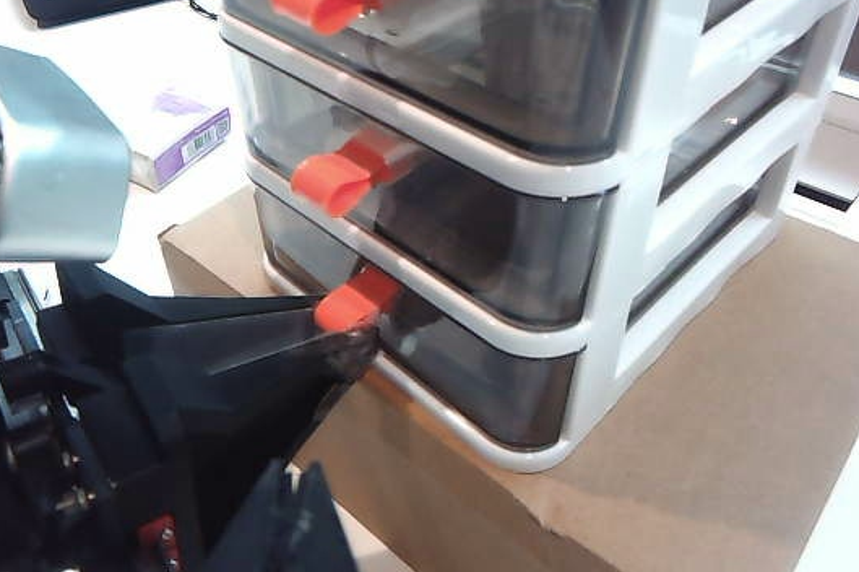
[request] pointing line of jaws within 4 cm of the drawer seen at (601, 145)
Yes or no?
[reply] No
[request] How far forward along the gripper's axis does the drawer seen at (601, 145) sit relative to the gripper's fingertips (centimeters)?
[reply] 6.7 cm
